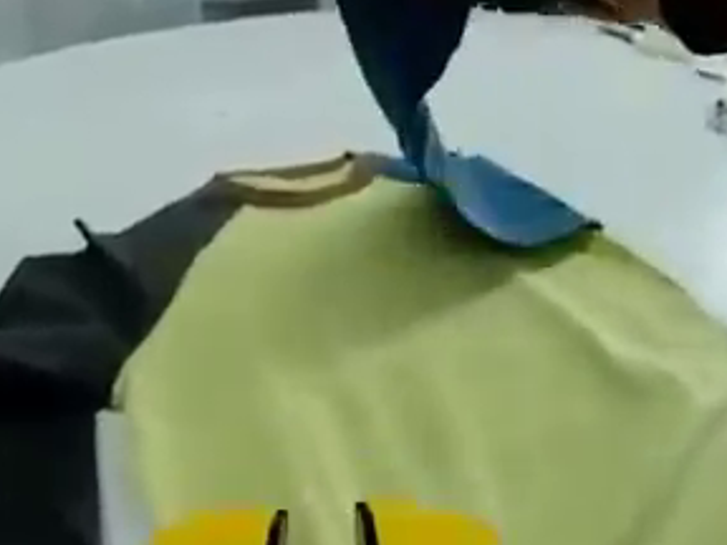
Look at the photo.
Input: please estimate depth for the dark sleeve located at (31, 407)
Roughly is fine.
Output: Approx. 21 centimetres.
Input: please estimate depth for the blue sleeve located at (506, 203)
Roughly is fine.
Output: Approx. 40 centimetres.
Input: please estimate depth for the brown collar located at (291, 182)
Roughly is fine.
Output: Approx. 41 centimetres.
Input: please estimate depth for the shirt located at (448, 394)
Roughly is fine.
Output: Approx. 25 centimetres.
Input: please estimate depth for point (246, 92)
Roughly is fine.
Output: Approx. 62 centimetres.
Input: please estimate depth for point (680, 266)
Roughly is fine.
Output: Approx. 37 centimetres.
